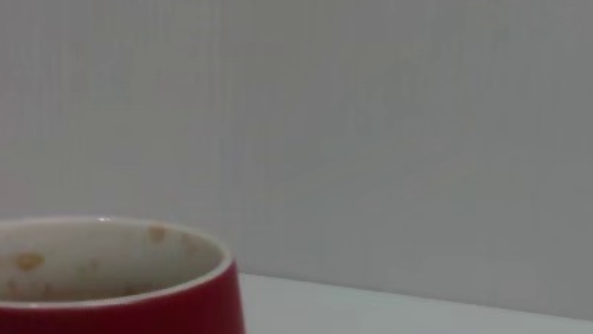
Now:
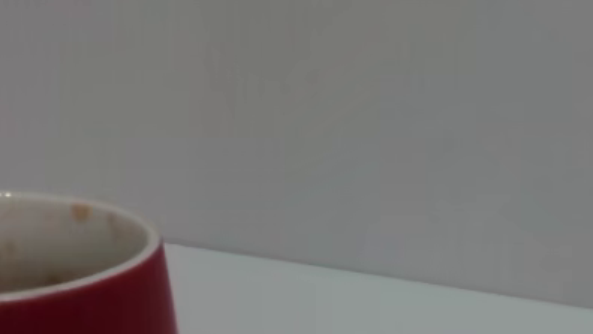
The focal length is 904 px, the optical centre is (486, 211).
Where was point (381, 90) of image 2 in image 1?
[397, 119]
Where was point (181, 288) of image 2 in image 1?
hidden
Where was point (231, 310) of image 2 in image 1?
[264, 324]
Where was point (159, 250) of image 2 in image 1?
[232, 265]
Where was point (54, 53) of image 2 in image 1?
[94, 89]
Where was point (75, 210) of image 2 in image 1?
[152, 231]
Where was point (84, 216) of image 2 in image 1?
[160, 236]
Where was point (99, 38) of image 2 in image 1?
[136, 75]
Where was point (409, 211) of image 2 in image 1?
[424, 231]
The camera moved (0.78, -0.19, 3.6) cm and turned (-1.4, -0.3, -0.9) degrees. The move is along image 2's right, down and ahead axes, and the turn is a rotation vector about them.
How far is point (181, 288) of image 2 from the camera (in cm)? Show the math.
Match in image 1: hidden, so can't triangulate
Depth by eye ≈ 42.2 cm
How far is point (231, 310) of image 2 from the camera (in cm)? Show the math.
Match in image 1: (264, 324)
Lens distortion: small
With the camera's turn undone = (264, 324) rotated by (1.4, 0.3, 0.9) degrees = (268, 298)
Disparity in x = 268 - 231 = 37 px
Pixels from centre = 268 - 486 = -218 px
Depth = (focal length · move right - pixels from centre · move ahead) / disparity = (904 · 0.78 - (-218) · 3.6) / 37 = (705.12 - (-784.8)) / 37 = 1489.92 / 37 = 40.3 cm
